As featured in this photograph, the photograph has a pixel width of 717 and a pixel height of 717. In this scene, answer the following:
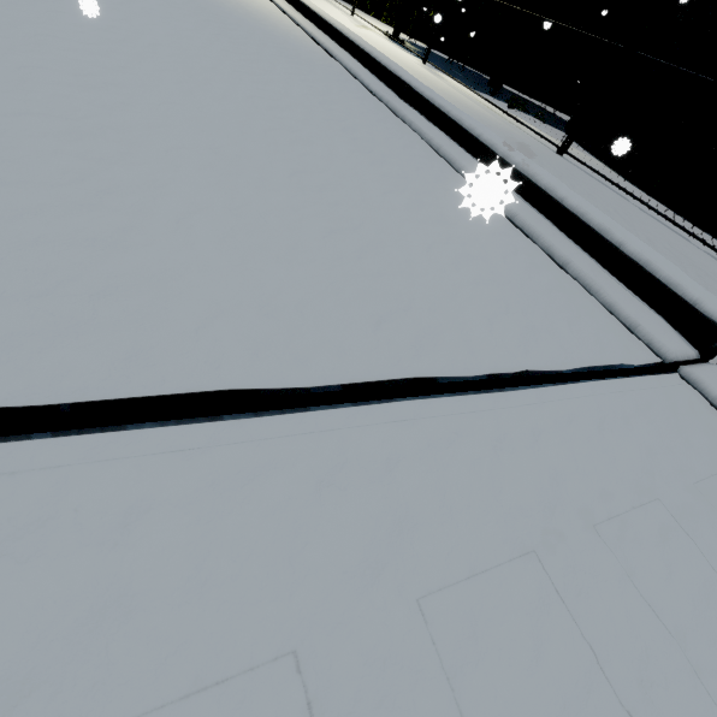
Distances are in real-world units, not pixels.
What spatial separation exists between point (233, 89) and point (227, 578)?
341 centimetres

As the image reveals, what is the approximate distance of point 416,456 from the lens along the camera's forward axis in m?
1.15

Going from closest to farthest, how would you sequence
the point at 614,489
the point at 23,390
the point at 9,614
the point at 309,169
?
the point at 9,614
the point at 23,390
the point at 614,489
the point at 309,169

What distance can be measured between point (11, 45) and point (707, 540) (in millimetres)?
4036

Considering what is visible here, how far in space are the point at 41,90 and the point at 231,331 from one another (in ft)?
5.90

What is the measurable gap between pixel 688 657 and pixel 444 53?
20540 millimetres

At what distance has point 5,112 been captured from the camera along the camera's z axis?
1605mm

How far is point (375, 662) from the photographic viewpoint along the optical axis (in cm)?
76

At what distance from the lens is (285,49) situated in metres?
4.87

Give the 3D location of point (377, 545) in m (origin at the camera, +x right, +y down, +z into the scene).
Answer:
(0.04, 0.45, 0.93)

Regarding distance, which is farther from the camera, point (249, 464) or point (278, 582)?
point (249, 464)

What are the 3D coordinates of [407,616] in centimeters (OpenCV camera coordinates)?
(10, 56, 84)

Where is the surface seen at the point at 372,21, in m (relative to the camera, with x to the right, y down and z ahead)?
(0.50, -12.75, 14.55)

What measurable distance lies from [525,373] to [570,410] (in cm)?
47

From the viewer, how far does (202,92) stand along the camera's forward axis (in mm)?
2688

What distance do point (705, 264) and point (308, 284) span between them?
5.00 meters

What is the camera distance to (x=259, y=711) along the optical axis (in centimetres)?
65

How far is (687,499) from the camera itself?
4.92 feet

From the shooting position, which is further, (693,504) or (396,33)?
(396,33)

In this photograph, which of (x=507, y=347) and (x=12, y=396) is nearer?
(x=12, y=396)

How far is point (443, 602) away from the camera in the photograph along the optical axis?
0.89 meters

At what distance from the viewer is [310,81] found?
4.13 meters

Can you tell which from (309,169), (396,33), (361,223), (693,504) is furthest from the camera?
(396,33)
